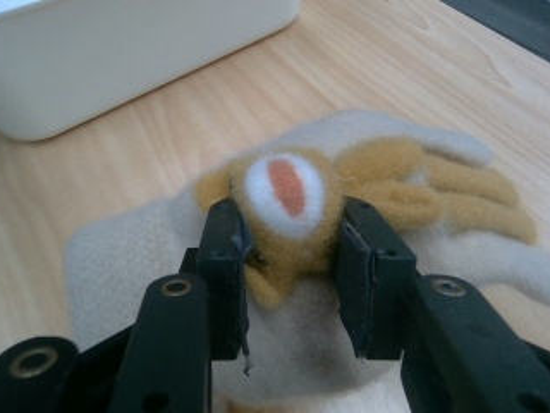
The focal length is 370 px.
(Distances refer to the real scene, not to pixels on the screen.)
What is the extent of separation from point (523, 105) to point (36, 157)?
0.35m

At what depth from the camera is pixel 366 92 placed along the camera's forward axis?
284mm

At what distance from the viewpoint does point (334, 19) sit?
1.082 ft

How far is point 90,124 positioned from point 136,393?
10.25 inches

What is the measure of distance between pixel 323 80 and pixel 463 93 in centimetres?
10.4

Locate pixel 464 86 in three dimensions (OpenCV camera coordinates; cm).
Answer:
(14.3, -9.1, 28.8)

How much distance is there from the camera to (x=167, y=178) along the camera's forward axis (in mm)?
241

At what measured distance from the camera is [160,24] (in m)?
0.24

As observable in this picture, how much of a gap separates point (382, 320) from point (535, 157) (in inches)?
9.40

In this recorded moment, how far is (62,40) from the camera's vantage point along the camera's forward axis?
20.9cm

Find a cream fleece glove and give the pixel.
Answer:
(143, 258)

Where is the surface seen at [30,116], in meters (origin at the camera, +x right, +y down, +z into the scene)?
(-0.158, -0.058, 0.232)

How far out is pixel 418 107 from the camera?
0.28 metres

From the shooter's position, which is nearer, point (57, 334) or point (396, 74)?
point (57, 334)

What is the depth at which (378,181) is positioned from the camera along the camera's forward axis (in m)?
0.12

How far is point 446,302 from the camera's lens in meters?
0.07

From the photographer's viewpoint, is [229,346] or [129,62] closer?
[229,346]

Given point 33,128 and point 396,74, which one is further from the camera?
point 396,74
